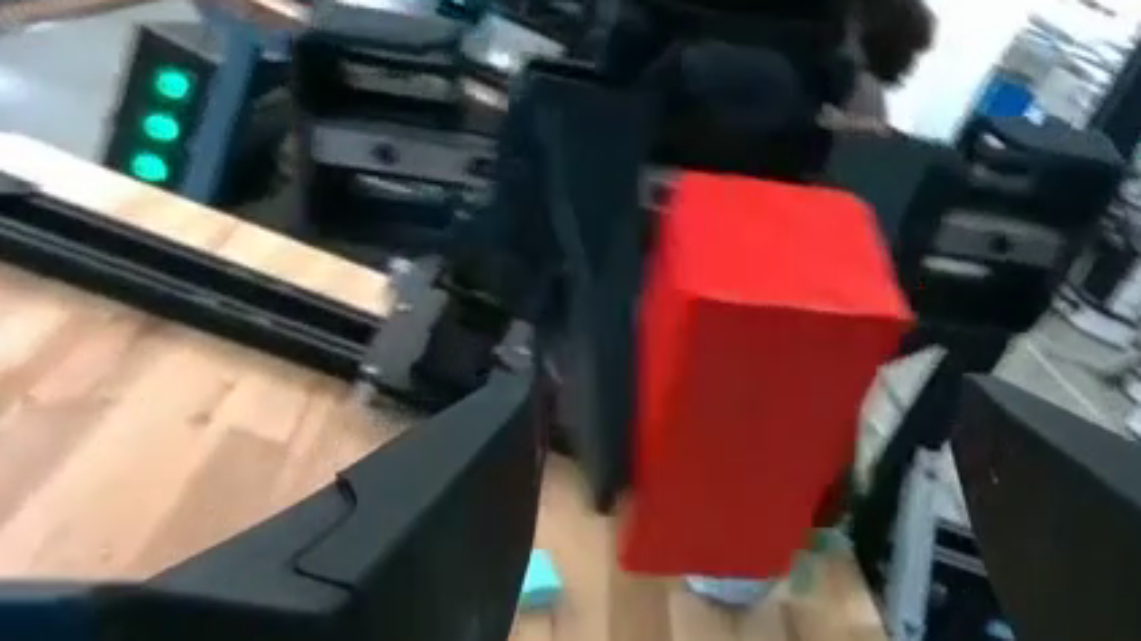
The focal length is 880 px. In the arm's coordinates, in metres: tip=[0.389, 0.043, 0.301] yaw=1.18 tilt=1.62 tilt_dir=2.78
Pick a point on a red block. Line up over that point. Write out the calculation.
Red block: pixel (750, 380)
Where the gripper would land: (768, 418)
Gap right in the image ≈ -0.002 m
Gap up in the image ≈ 0.008 m
Image right, in the arm's axes = (cos(yaw), sin(yaw)) = (cos(1.18), sin(1.18)) = (0.381, 0.925)
Image up, in the arm's axes = (-sin(yaw), cos(yaw)) = (-0.925, 0.381)
Move = gap right × image right + gap up × image up = -0.002 × (0.381, 0.925) + 0.008 × (-0.925, 0.381) = (-0.008, 0.001) m
Target = tip + move = (0.389, 0.043) + (-0.008, 0.001) = (0.381, 0.044) m
Length of the move = √((-0.008)² + 0.001²) = 0.008 m
Lined up before moving (within 0.02 m)? 0.008 < 0.02, so yes
